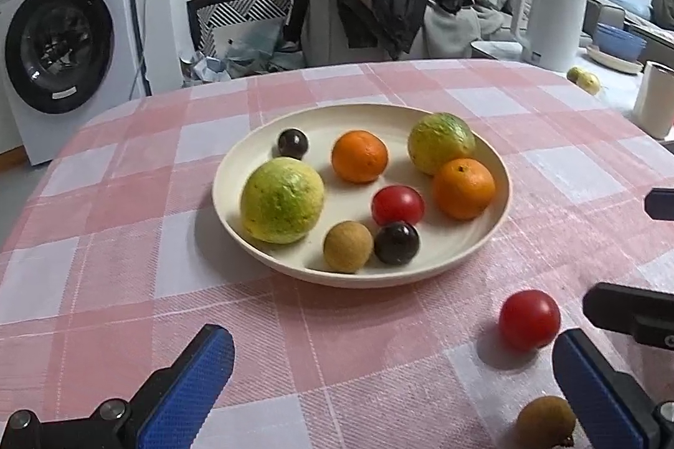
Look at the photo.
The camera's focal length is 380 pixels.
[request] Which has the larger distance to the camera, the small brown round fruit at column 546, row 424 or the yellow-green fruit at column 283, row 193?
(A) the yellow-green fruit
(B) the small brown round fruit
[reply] (A) the yellow-green fruit
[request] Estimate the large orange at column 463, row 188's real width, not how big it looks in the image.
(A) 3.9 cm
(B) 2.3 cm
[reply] (A) 3.9 cm
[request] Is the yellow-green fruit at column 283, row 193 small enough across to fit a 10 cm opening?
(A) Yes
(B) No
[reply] (A) Yes
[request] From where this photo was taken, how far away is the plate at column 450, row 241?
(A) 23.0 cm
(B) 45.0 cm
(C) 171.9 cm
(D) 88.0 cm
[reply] (A) 23.0 cm
